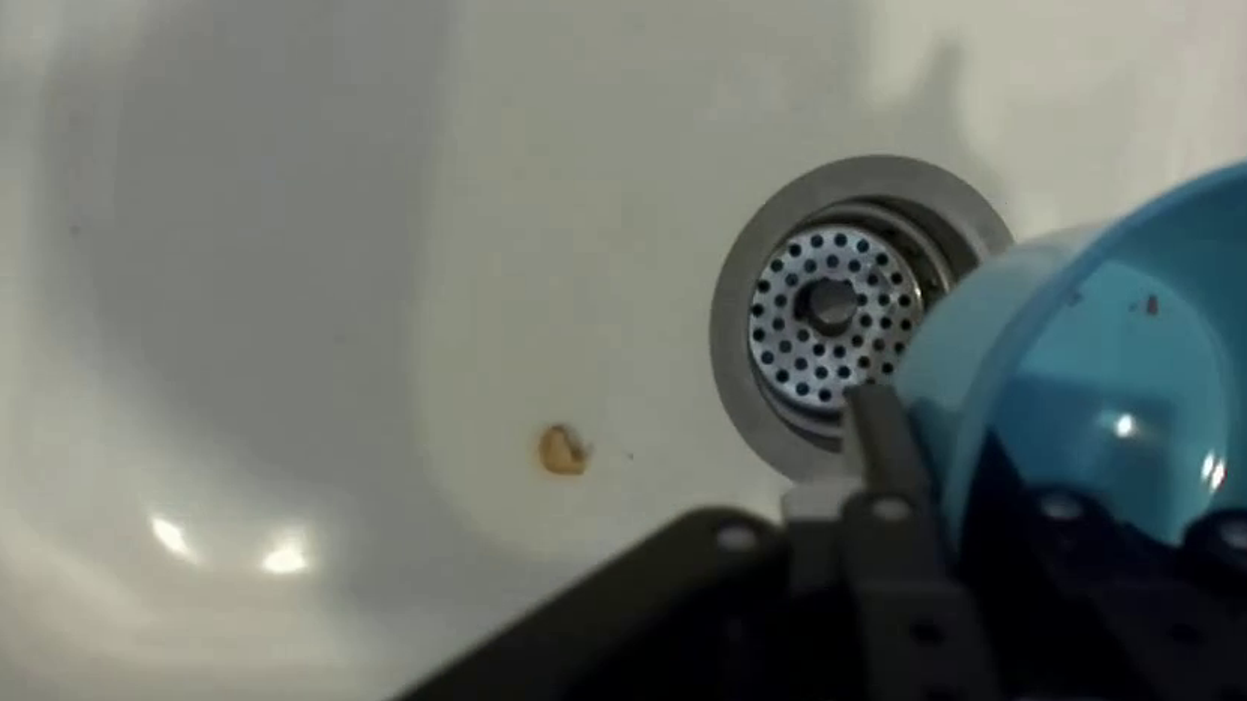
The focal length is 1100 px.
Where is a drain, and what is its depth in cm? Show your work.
Location: (868, 236)
Edge pixels: (729, 413), (932, 167)
Size in the image = √((932 − 729)² + (413 − 167)²) = 319 px
Actual size ≈ 10.3 cm
Depth = focal length × actual size ÷ size in the image = 1100 × 10.3 ÷ 319 = 35.5 cm
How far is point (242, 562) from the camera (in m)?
0.313
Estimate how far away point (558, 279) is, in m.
0.330
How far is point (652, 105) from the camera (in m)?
0.329
